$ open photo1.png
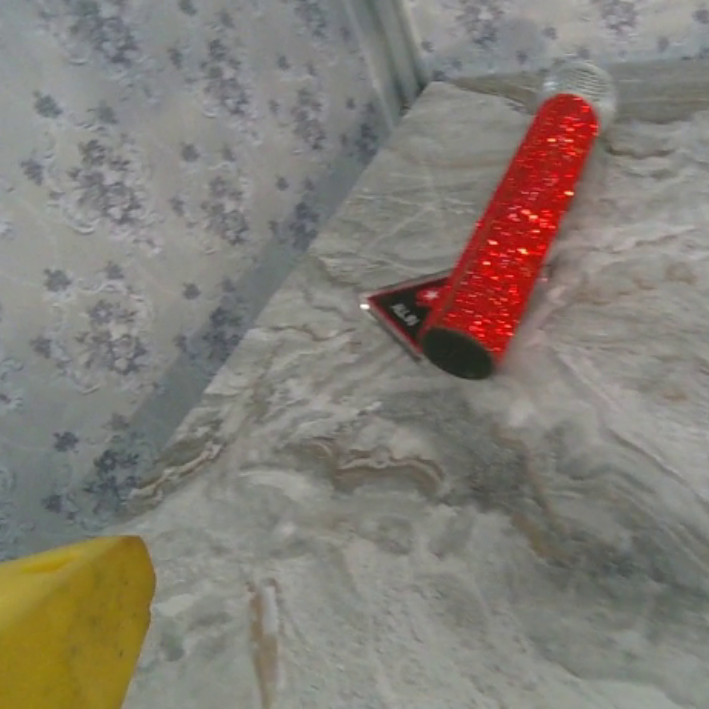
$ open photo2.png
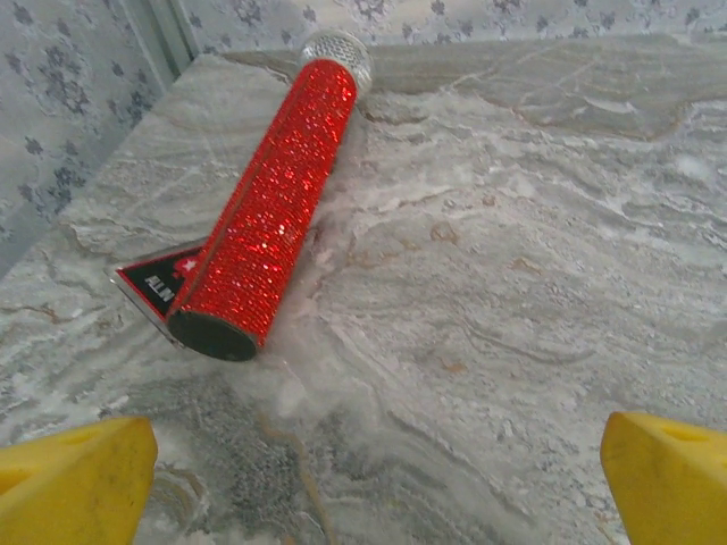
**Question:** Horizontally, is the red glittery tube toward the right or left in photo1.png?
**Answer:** right

